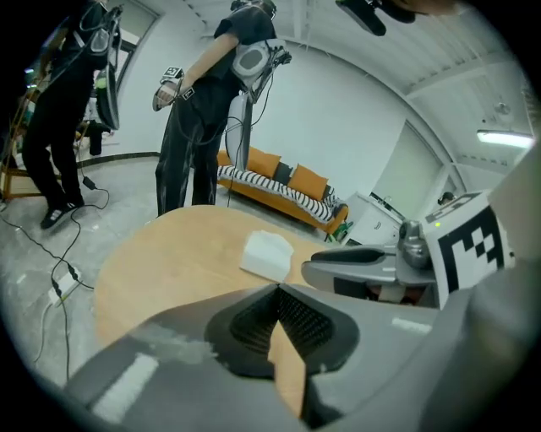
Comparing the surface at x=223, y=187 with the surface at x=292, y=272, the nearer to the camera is the surface at x=292, y=272.
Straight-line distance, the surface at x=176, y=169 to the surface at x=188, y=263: 21.3 in.
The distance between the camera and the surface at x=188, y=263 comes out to 8.3 in.
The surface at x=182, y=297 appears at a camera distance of 6.1 in.
